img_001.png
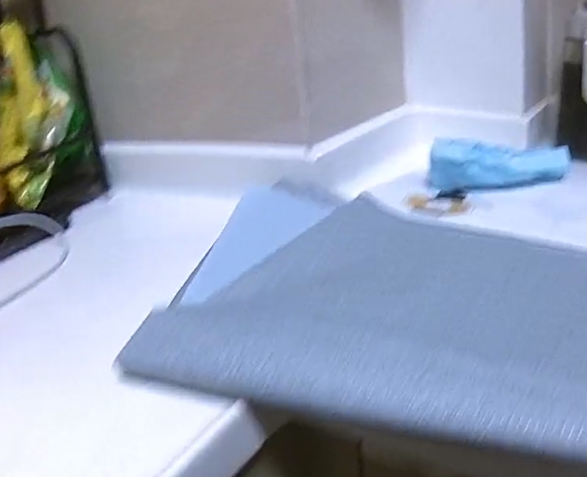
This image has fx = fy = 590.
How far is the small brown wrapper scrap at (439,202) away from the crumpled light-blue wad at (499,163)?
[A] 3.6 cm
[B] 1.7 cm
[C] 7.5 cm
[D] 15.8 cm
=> C
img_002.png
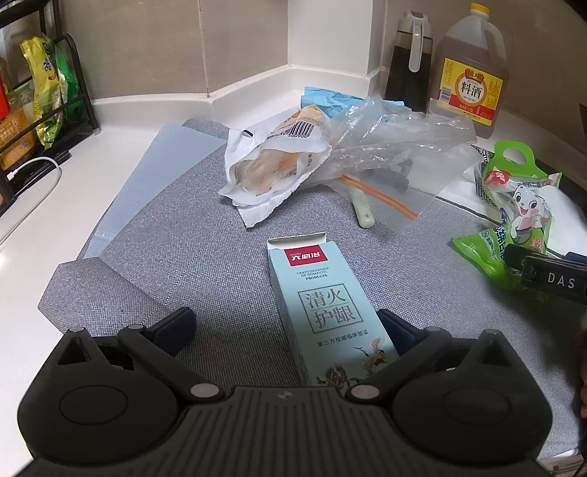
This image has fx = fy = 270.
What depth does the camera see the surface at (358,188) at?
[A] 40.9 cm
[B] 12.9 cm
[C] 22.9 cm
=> C
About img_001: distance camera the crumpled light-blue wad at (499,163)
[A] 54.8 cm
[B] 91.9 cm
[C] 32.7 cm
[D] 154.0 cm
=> A
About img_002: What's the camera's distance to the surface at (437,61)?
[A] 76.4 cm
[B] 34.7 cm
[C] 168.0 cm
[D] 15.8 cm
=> B
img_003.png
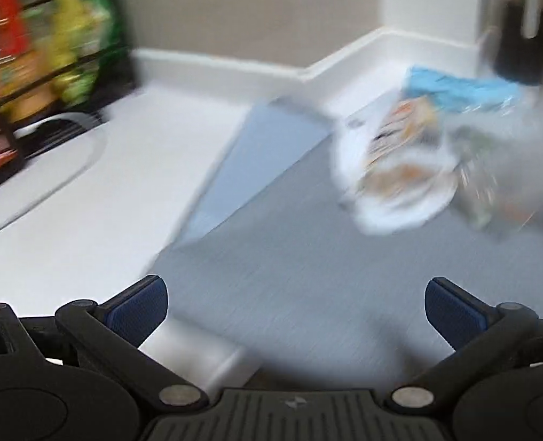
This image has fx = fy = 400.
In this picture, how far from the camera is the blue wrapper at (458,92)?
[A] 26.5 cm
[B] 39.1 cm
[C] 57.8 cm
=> B
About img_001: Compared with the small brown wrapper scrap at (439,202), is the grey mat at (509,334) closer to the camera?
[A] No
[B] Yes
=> B
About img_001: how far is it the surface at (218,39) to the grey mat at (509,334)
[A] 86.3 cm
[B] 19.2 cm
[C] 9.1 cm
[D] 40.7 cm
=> D
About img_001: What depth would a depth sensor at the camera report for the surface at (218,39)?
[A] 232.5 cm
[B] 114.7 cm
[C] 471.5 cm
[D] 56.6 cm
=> D
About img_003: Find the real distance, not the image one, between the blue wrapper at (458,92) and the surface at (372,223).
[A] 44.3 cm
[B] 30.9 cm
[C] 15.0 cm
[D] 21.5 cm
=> D
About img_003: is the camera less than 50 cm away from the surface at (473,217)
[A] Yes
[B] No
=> A
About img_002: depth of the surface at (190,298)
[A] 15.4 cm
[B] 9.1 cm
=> A
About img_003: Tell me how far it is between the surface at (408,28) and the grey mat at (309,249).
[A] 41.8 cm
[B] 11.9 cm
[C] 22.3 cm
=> A
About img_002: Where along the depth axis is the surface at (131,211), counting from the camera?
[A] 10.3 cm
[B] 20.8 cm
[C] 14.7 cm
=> B
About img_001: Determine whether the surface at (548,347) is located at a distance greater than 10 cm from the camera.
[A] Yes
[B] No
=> A
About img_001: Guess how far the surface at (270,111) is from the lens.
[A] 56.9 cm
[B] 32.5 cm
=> A
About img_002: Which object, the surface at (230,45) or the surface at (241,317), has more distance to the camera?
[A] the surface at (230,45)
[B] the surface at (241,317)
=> A
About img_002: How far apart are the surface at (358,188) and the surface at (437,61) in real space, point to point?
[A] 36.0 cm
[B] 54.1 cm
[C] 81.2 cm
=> A
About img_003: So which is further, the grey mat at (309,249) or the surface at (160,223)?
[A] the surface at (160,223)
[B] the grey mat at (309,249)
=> A
